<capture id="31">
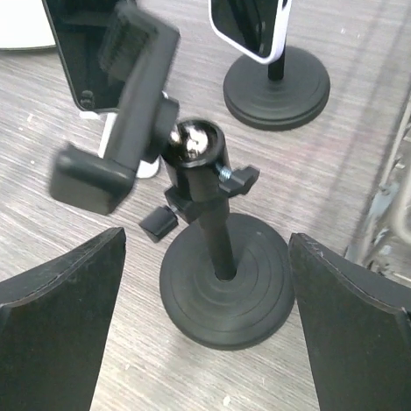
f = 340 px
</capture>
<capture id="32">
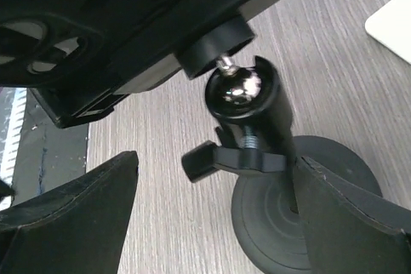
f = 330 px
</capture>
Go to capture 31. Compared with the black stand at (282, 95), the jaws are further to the left in the image.
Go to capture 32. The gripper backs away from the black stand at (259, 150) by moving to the left.
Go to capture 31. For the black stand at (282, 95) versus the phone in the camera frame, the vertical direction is down.
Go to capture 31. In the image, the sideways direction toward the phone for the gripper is right.
